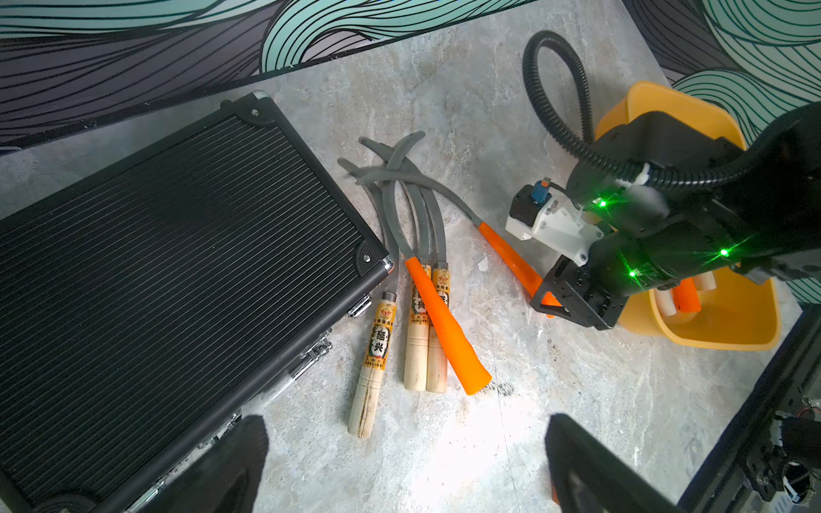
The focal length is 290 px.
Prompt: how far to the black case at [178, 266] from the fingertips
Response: 22.8 centimeters

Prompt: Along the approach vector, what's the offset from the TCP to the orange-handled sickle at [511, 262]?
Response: 26.8 centimeters

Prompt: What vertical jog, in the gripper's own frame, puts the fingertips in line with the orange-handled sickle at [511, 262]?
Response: down 8.0 centimeters

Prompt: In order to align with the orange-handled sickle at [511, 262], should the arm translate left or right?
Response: right

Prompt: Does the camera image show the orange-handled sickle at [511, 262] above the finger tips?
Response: yes

